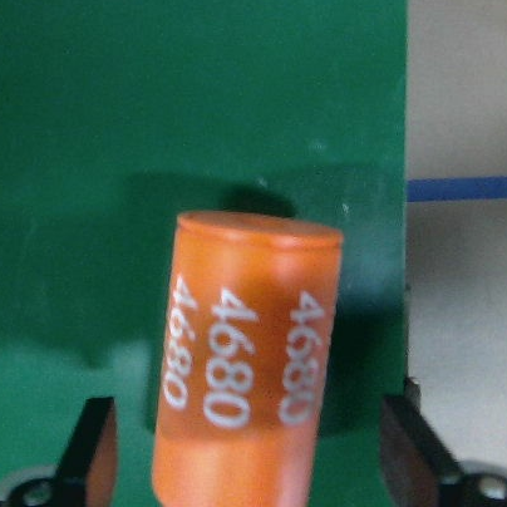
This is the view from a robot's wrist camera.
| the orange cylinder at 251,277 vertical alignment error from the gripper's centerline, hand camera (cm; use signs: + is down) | -4.2 |
